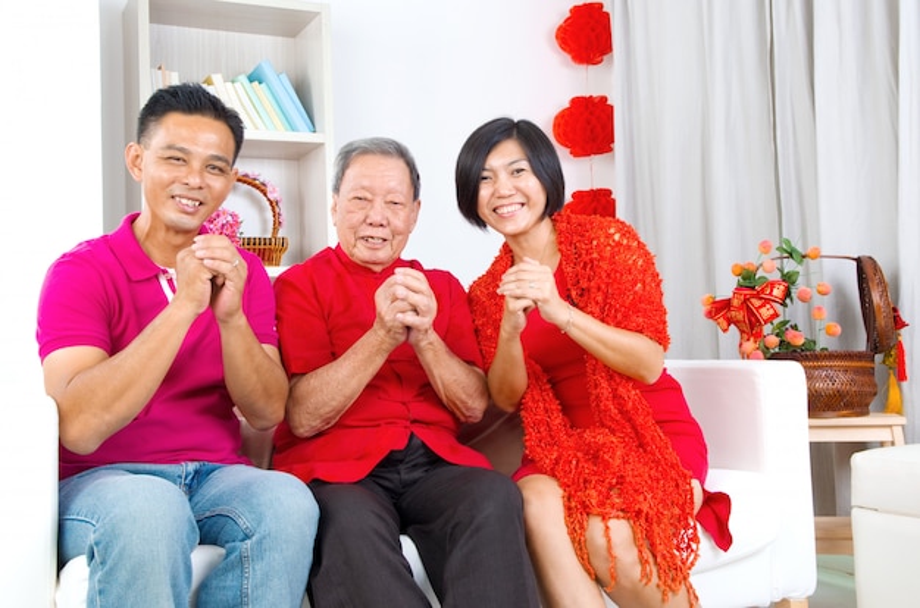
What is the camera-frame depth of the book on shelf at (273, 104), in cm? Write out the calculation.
Edges: (258, 81), (285, 131)
Actual size across the view ≈ 20.7 cm
Size in pixels = √((285 − 258)² + (131 − 81)²) = 57 px
Focal length ≈ 1000 px
Distance = focal length × actual size ÷ size in pixels = 1000 × 20.7 ÷ 57 = 363.2 cm
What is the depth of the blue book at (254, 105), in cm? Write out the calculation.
Edges: (238, 76), (273, 130)
Actual size across the view ≈ 23.1 cm
Size in pixels = √((273 − 238)² + (130 − 76)²) = 64 px
Distance = focal length × actual size ÷ size in pixels = 1000 × 23.1 ÷ 64 = 360.9 cm
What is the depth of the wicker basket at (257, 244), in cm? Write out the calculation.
Edges: (261, 180), (267, 266)
Actual size across the view ≈ 31.3 cm
Size in pixels = √((267 − 261)² + (266 − 180)²) = 86 px
Distance = focal length × actual size ÷ size in pixels = 1000 × 31.3 ÷ 86 = 364.0 cm
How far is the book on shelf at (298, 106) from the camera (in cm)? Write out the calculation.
Edges: (280, 72), (312, 132)
Actual size across the view ≈ 24.5 cm
Size in pixels = √((312 − 280)² + (132 − 72)²) = 68 px
Distance = focal length × actual size ÷ size in pixels = 1000 × 24.5 ÷ 68 = 360.3 cm
